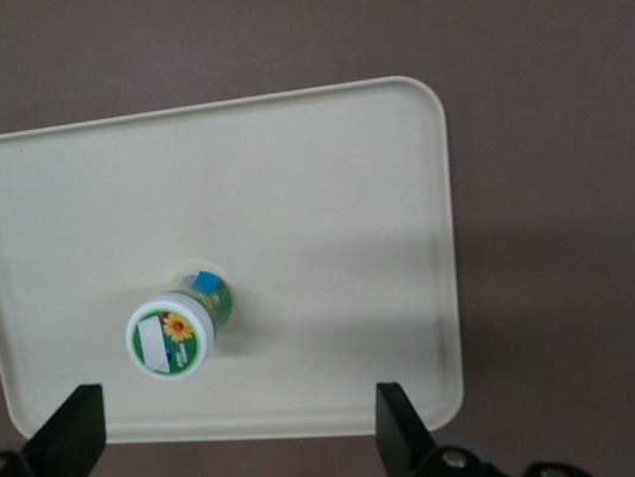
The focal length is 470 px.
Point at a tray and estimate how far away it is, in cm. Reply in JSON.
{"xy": [339, 216], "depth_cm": 35.0}
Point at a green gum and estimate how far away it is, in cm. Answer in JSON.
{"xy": [177, 333], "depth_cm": 29.2}
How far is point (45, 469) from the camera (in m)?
0.105
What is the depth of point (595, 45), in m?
0.311
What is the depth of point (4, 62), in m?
0.365
